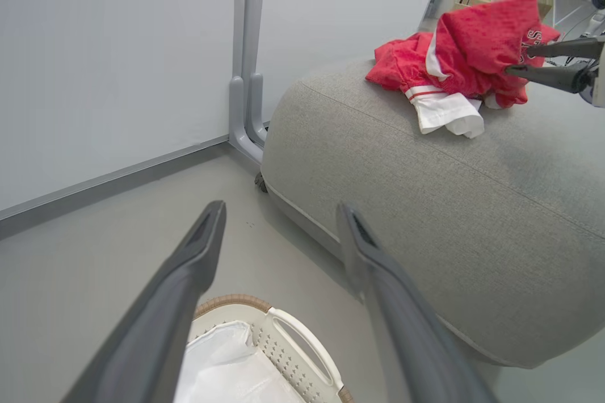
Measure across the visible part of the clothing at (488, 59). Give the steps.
Actual span ≈ 18.6 cm
Opposite edges: (409, 100), (552, 28)
Apparent span = √((552 − 409)² + (100 − 28)²) = 160 px
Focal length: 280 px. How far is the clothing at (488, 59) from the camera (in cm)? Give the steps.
Depth = focal length × actual span / apparent span = 280 × 18.6 / 160 = 32.5 cm
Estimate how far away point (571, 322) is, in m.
0.295
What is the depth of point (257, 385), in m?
0.368
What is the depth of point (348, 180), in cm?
41.8
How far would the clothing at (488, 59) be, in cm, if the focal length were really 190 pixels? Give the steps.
Depth = focal length × actual span / apparent span = 190 × 18.6 / 160 = 22.1 cm
